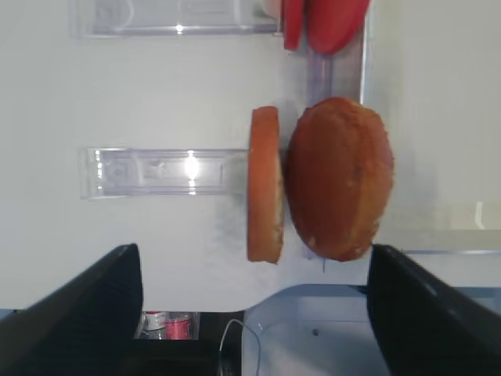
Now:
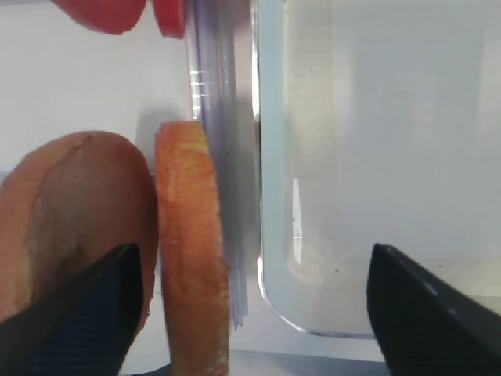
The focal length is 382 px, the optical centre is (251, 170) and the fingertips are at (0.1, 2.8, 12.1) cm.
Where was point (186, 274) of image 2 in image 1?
[376, 159]
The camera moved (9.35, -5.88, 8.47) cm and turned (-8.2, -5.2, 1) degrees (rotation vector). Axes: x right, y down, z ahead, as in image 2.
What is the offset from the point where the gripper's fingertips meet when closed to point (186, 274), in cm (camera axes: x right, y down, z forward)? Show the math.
Match in image 1: (376, 159)
Lens distortion: small
Corrected for the turn = (376, 159) rotated by (8.2, 5.2, -1) degrees = (417, 100)
Parallax in x = 417 - 186 = 231 px
Pixels from centre = 417 - 251 = 166 px
Depth = (focal length · move right - pixels from centre · move ahead) / parallax = (382 · 9.35 - 166 · 8.47) / 231 = (3571.7 - 1406.02) / 231 = 2165.68 / 231 = 9.4 cm
Right of the camera = (x - centre x) · depth / focal length = (186 - 251) · 9.4 / 382 = -1.6 cm
Down from the camera = (y - centre y) · depth / focal length = (274 - 170) · 9.4 / 382 = 2.6 cm
From the fingertips = (right, down, depth) - fingertips = (-1.6, 2.6, 9.4) - (0.1, 2.8, 12.1) = (-1.7, -0.2, -2.7) cm
Would closing now pinch that exact spot? maybe
